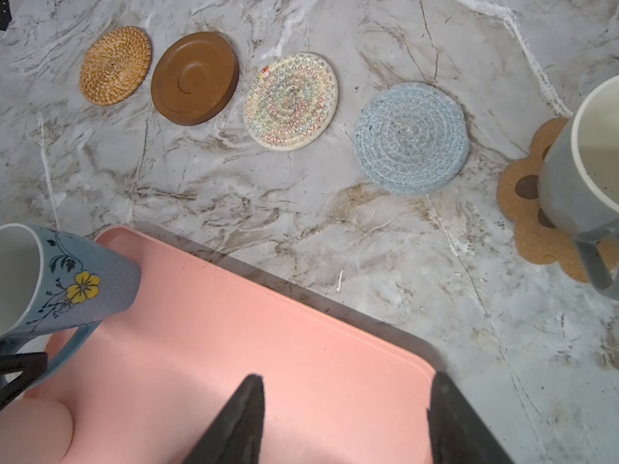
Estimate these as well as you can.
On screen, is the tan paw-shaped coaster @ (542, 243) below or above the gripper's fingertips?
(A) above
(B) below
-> (A) above
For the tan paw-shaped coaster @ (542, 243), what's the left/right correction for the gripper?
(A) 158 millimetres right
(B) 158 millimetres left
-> (A) 158 millimetres right
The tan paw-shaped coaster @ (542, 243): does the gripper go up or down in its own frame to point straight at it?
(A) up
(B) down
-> (B) down
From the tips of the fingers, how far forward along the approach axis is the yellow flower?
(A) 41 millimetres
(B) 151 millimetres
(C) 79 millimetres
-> (B) 151 millimetres
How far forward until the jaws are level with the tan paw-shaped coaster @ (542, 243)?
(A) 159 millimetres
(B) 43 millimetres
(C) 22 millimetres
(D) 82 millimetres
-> (A) 159 millimetres
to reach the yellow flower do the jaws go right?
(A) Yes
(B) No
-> (B) No
